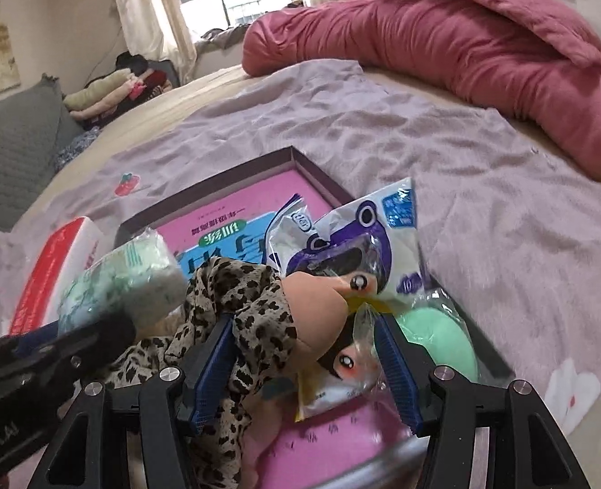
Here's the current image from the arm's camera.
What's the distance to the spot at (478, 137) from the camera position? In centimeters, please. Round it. The camera is 27 centimeters from the spot at (478, 137).
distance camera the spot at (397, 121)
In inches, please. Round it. Close to 13 inches.
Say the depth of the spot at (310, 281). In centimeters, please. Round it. 12 centimeters.
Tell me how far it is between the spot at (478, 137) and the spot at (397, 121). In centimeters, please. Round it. ~11 centimeters
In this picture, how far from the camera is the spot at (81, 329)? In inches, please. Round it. I'd estimate 3 inches.
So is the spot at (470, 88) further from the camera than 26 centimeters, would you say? yes
